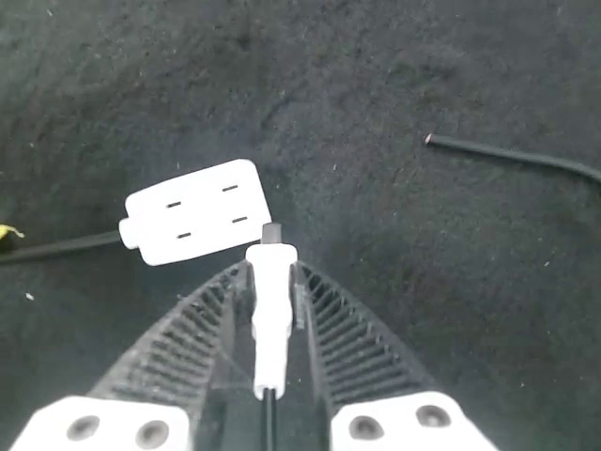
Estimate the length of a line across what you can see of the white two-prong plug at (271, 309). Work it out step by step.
Real span ≈ 5.0 cm
Opposite edges: (271, 224), (271, 389)
Apparent span = 389 - 224 = 165 px
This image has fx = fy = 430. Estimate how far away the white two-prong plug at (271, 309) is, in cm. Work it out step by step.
Depth = focal length · real span / apparent span = 430 · 5.0 / 165 = 13.0 cm
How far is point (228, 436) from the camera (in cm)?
16.9
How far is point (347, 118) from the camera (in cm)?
17.9
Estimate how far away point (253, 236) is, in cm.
16.2
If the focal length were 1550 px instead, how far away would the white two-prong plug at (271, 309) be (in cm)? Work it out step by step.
Depth = focal length · real span / apparent span = 1550 · 5.0 / 165 = 47.0 cm
